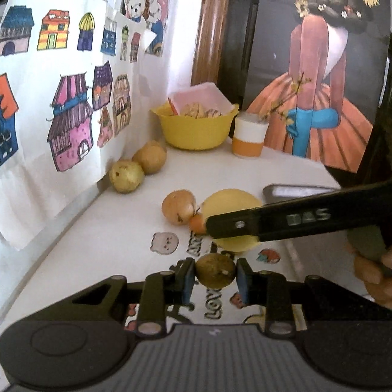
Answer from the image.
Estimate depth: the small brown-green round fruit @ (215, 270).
0.126 m.

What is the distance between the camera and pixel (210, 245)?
0.263 m.

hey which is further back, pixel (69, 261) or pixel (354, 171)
Pixel (354, 171).

